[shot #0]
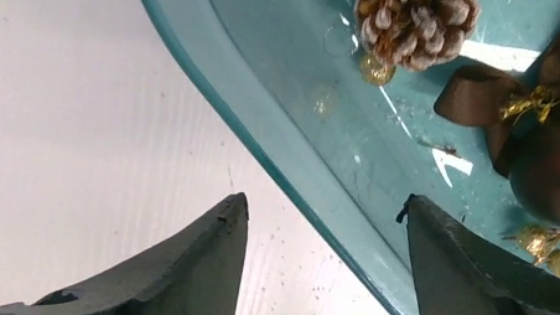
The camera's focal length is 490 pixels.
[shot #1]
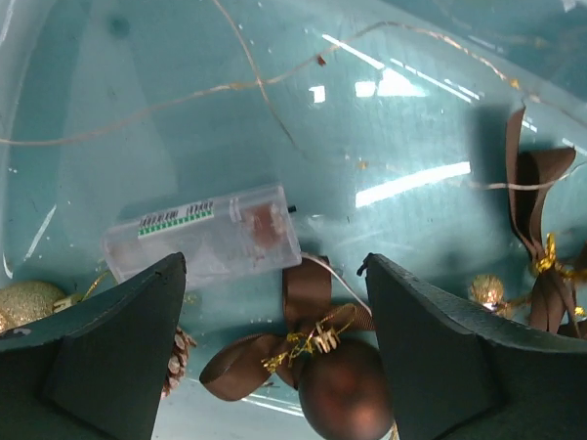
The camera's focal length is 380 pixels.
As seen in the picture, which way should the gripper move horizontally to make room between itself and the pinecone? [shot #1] right
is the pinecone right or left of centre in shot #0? right
